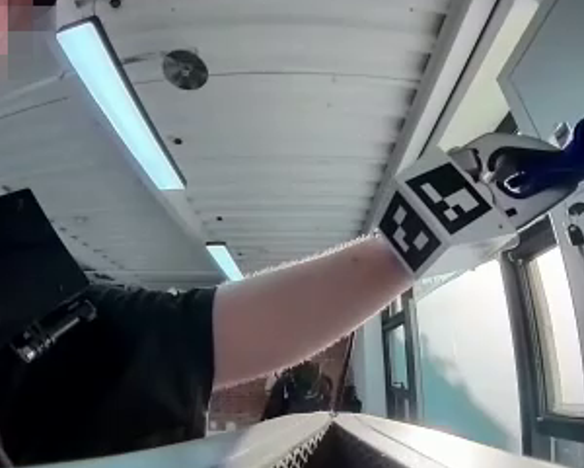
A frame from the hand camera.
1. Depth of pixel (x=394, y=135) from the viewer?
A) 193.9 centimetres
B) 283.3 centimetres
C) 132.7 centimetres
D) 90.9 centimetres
A
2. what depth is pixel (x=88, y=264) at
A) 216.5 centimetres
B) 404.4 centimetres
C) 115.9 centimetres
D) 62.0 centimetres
B
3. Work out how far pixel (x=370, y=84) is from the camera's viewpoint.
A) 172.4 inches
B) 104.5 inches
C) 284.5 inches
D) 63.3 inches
D
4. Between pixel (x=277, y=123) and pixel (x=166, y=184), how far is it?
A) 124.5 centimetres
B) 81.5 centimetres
B
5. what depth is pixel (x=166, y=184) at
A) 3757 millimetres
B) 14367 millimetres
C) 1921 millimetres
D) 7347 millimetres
C
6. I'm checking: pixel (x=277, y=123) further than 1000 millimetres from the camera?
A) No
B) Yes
B
